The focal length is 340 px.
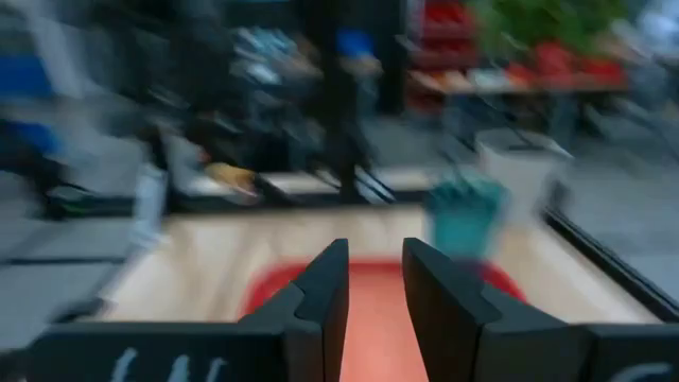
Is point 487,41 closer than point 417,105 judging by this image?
Yes

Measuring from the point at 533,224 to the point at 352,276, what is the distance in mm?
375

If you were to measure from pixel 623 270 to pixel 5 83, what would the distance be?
13.015 feet

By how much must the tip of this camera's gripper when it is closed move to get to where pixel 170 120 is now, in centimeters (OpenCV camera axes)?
(-16.1, -8.2, 19.0)

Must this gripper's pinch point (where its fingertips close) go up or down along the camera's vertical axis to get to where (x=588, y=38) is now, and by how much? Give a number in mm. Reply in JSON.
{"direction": "up", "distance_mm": 227}

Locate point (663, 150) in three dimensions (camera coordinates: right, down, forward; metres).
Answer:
(2.898, -0.381, 3.053)

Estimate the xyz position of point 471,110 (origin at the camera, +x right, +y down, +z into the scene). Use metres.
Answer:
(1.315, -0.826, 3.457)

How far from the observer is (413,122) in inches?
148.96

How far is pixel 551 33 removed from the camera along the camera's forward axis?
45.3cm

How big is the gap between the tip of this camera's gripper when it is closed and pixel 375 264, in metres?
0.394

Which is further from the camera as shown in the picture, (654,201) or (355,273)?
(654,201)

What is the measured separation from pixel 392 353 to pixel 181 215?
20.45 inches

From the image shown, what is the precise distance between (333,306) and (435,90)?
3.679 m

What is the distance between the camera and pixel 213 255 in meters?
0.561

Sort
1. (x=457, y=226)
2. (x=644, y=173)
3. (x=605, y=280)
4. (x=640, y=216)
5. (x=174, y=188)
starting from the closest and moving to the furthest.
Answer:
(x=457, y=226), (x=605, y=280), (x=174, y=188), (x=640, y=216), (x=644, y=173)

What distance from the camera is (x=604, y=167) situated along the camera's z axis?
3.093 metres

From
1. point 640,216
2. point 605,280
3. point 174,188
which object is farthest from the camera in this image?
point 640,216

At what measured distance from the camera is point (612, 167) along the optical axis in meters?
3.082

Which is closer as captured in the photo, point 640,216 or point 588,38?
point 588,38

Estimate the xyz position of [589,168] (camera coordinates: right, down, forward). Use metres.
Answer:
(2.250, -0.221, 3.082)

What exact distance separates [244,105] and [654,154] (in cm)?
405.8

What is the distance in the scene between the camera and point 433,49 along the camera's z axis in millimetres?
3447

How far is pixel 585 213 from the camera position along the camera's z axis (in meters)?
2.303

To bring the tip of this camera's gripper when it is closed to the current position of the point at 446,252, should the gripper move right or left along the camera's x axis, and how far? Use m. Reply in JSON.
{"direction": "right", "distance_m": 0.114}

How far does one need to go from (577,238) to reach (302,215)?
478 millimetres

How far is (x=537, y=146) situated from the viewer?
598 mm

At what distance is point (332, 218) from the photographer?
671 mm
